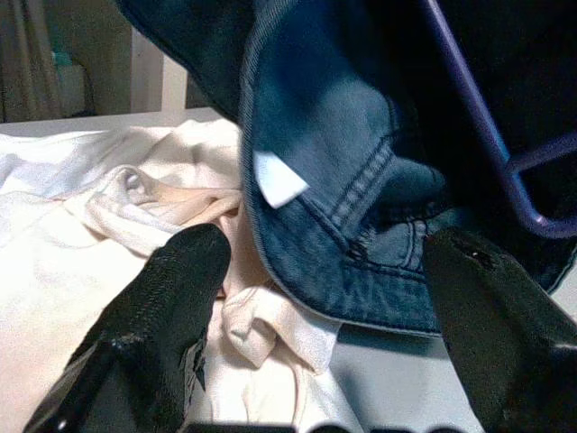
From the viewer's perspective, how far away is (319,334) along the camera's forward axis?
0.170 metres

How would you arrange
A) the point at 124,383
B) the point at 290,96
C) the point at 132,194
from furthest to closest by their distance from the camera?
the point at 132,194, the point at 290,96, the point at 124,383

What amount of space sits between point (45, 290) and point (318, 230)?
0.391ft

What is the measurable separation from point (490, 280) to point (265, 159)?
10.1 cm

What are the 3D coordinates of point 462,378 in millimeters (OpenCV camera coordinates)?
(38, 36, 81)

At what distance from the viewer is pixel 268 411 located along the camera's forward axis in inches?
5.65

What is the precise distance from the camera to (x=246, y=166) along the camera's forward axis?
0.437ft

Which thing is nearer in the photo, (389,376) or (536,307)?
(536,307)

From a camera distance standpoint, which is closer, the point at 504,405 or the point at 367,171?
the point at 504,405

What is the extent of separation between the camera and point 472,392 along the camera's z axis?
7.6 cm

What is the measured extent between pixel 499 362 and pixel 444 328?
2.2 centimetres

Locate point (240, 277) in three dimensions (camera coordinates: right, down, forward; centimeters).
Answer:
(-2.4, 2.9, 17.3)

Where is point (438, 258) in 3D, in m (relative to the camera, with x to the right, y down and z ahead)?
(0.038, 0.011, 0.093)

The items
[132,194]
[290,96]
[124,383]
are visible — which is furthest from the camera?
[132,194]

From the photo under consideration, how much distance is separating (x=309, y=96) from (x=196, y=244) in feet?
0.344

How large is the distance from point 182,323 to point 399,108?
166 mm

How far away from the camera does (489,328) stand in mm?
70

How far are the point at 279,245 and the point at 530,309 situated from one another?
3.97 inches

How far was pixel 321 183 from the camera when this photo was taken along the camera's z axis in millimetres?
167

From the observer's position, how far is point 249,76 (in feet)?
0.414

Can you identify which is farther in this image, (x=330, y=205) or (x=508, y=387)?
(x=330, y=205)

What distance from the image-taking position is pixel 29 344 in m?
0.138

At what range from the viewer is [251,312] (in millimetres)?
152
